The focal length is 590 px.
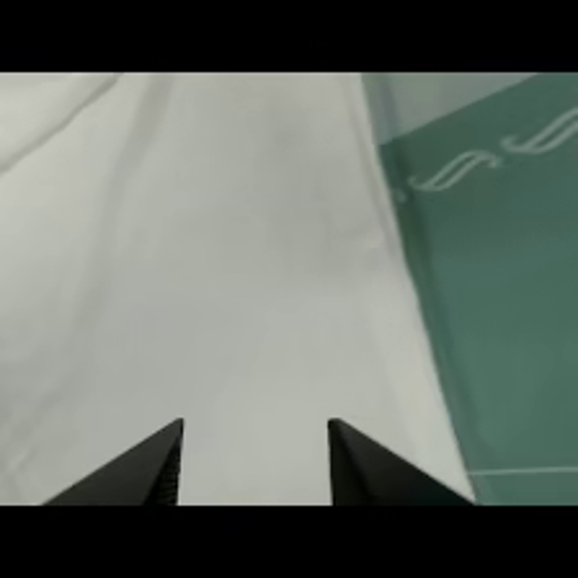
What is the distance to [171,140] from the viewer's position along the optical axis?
0.987ft

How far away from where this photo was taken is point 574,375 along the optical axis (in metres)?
0.209

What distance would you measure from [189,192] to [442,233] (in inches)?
5.26

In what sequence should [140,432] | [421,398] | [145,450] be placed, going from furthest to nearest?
[140,432]
[421,398]
[145,450]

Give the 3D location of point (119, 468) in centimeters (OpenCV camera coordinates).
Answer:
(-3.3, 3.7, 15.0)

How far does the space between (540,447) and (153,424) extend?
0.228m

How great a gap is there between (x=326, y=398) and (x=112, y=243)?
0.161m

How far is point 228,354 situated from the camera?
1.035 ft

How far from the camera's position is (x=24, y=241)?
40.9 centimetres

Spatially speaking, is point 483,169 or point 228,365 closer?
point 483,169

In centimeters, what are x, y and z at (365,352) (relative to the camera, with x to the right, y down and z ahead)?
(5.0, 1.4, 26.1)

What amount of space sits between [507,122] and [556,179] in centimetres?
2.5

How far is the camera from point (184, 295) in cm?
32.5

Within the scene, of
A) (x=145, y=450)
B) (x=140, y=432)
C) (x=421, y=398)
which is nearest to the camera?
(x=145, y=450)

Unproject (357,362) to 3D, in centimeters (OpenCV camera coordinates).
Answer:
(4.8, 1.9, 26.6)

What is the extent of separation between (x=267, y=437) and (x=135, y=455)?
0.161 m

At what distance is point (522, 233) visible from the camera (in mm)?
207

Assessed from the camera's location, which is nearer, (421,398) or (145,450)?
(145,450)

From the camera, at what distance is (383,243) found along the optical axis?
0.242m

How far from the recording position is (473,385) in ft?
0.767

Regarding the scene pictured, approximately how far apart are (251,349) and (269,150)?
0.099 m

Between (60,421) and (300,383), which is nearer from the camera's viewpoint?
(300,383)

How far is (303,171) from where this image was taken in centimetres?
25.7
